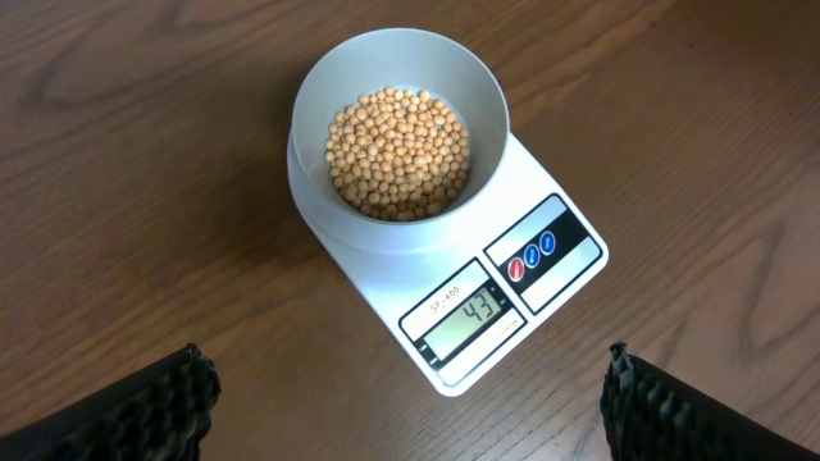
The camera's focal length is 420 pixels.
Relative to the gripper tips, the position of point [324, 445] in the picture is lower.
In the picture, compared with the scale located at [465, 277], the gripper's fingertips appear lower.
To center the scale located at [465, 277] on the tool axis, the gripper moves 3.5 cm right and 7.5 cm down.
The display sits 18.2 cm from the gripper's fingertips.
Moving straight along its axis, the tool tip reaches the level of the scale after 16.1 cm.
